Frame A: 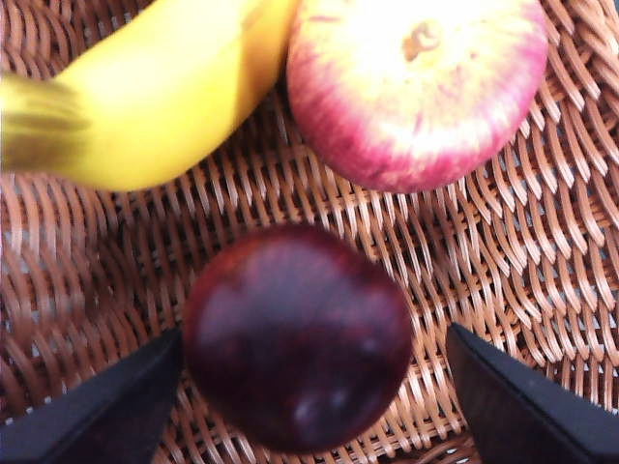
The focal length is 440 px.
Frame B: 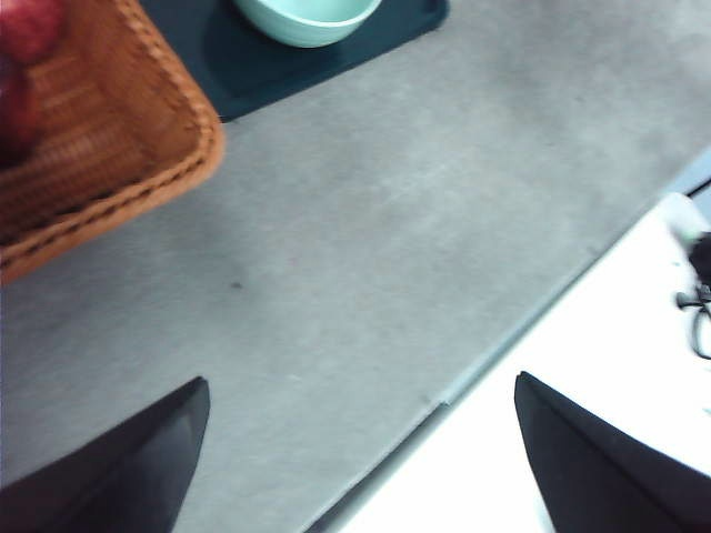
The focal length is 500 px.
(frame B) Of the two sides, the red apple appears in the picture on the left.
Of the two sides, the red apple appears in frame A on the right.
